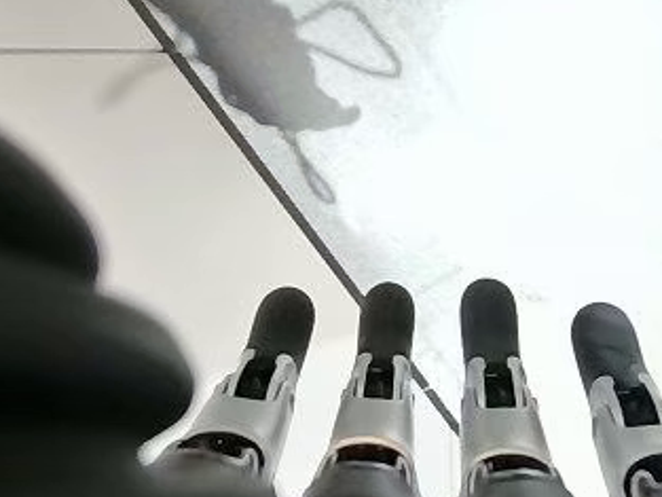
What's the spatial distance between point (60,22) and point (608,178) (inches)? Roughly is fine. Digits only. 16
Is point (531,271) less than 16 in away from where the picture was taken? no
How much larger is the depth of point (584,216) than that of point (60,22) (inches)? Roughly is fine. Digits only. 6
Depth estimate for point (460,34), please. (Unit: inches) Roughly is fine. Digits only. 21
